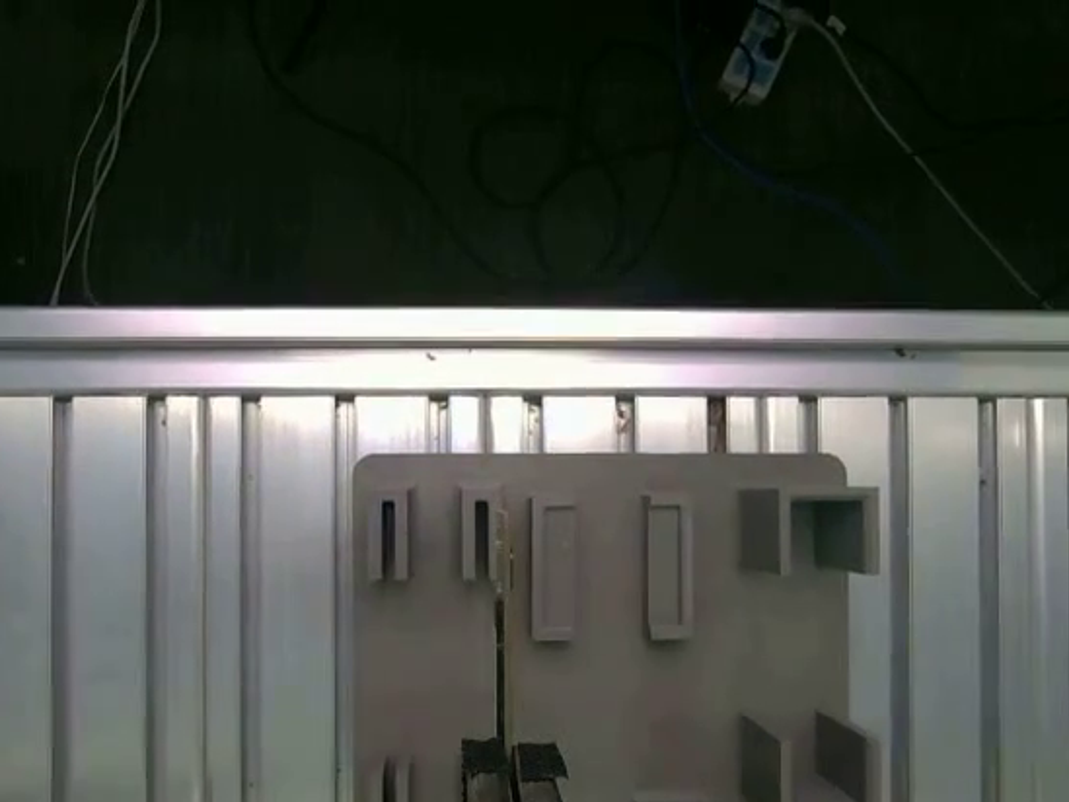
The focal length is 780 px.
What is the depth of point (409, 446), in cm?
32.8
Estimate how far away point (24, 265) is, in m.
1.151
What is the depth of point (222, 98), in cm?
116.3
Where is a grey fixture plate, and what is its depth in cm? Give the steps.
Position in the image: (680, 594)
Edge pixels: (355, 661), (846, 661)
Size in the image = 846 − 355 = 491 px
Actual size ≈ 20.6 cm
Distance from the camera = focal length × actual size ÷ size in the image = 780 × 20.6 ÷ 491 = 32.7 cm
